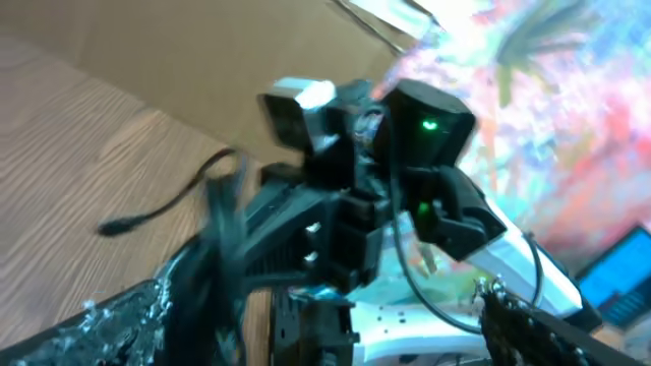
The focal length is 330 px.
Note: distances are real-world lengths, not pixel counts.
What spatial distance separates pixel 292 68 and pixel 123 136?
390mm

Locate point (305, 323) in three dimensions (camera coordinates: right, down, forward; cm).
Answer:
(-2.7, 18.4, 43.2)

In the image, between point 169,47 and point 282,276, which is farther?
point 169,47

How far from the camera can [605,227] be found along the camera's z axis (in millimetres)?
1219

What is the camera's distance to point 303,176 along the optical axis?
0.753 ft

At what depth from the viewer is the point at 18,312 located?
1.215 feet

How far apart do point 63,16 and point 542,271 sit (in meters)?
0.946

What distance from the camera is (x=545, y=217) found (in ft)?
3.811

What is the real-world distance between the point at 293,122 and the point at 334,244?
8.2 cm

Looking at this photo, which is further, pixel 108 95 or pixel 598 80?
pixel 598 80

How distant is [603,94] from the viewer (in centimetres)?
90.3

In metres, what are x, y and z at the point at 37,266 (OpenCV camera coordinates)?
(-0.365, 0.105, 0.412)

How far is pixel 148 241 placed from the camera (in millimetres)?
530

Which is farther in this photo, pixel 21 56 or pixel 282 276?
pixel 21 56

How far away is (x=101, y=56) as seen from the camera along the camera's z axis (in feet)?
2.361

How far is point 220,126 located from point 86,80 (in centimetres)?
29.4

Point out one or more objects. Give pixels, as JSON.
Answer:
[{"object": "blurred cable", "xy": [219, 249]}]

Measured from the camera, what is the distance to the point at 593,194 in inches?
43.79
